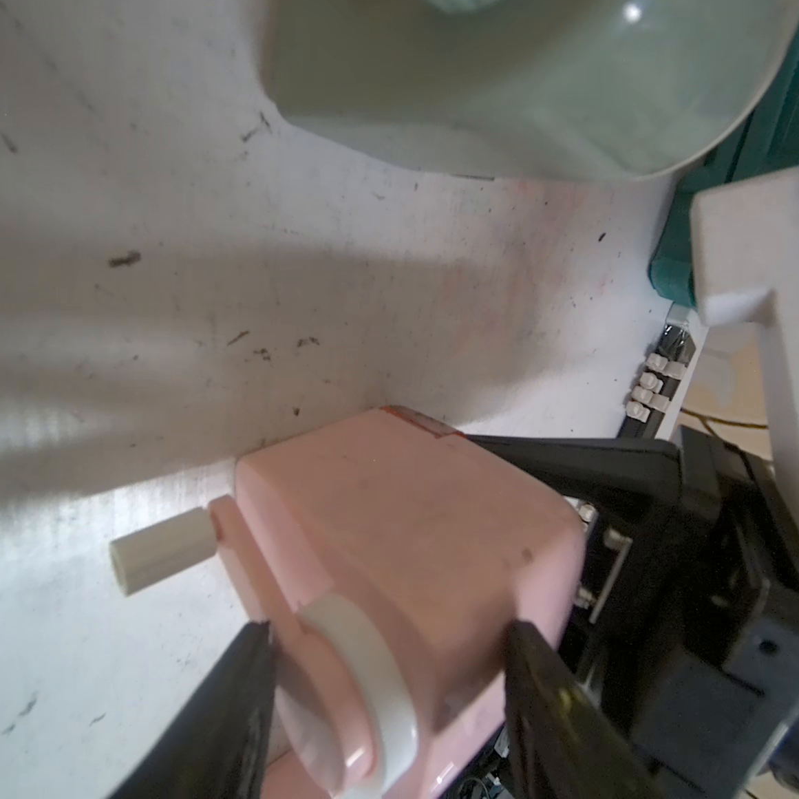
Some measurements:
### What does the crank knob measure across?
1.2 cm.

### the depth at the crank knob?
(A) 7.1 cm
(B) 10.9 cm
B

